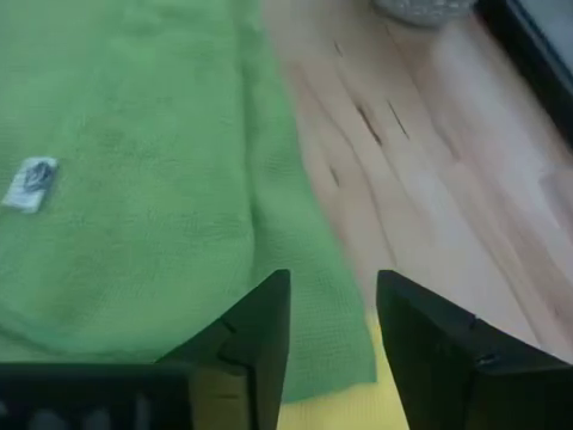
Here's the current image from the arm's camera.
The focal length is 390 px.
Operator: What's the distance from my viewpoint to the small white label @ column 31, row 180?
Robot: Roughly 5.9 inches
Operator: Longest visible extent of the small white label @ column 31, row 180?
Robot: Roughly 0.9 inches
Operator: Wider than 1 inch? I mean the small white label @ column 31, row 180. (Y/N)
Robot: N
Operator: how far is the small white label @ column 31, row 180 from the cloth @ column 127, row 87 in real life
Robot: Roughly 2.4 inches
